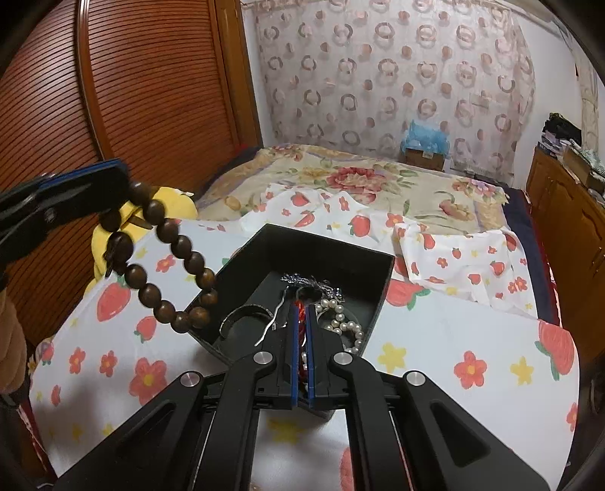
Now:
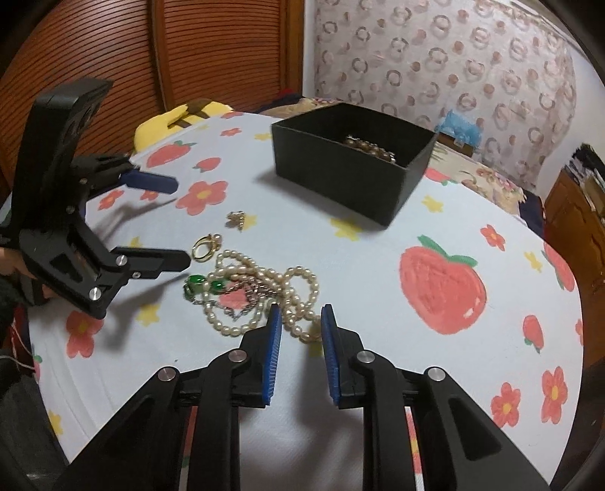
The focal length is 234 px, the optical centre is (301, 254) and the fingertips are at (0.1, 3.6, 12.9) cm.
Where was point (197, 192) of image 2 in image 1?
[143, 375]
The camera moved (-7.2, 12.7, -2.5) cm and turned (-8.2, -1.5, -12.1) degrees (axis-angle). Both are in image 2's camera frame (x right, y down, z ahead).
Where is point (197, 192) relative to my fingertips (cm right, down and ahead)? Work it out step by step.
In image 1: (143, 375)
Lens distortion: too large to triangulate
Depth by eye ≈ 21.8 cm
Right of the camera ≈ -10.7 cm
Down from the camera ≈ -6.4 cm
From the fingertips = (right, down, depth) − fingertips = (-10.7, -6.4, 21.8) − (0.1, 3.6, 12.9) = (-10.8, -10.0, 8.9) cm
Is that point where the fingertips would close? no
